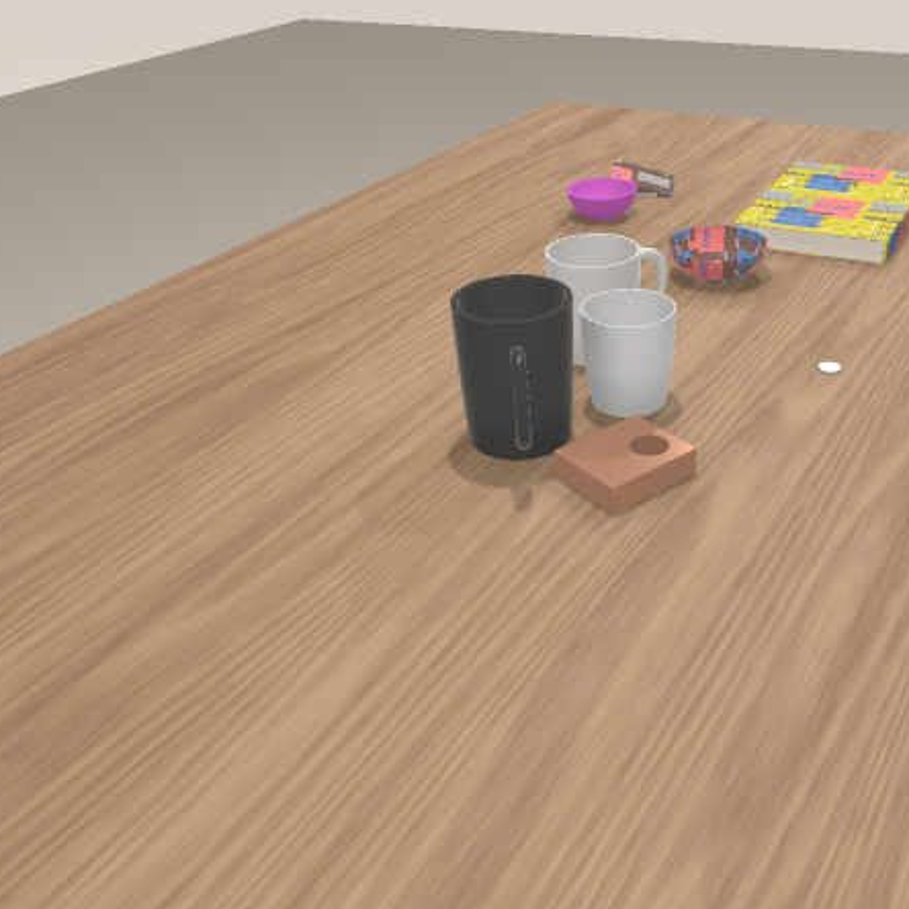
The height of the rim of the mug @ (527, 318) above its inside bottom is 108 millimetres.
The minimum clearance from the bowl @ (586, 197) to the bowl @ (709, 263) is 129 millimetres.
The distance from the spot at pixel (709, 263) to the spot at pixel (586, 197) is 286 millimetres.
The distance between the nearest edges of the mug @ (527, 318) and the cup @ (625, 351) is 18 millimetres.
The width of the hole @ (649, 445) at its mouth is 28 millimetres.
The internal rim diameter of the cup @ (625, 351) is 70 millimetres.
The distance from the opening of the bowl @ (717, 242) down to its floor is 27 millimetres.
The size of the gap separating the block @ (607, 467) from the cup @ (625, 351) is 27 millimetres.
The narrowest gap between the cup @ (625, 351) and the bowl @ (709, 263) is 187 millimetres.
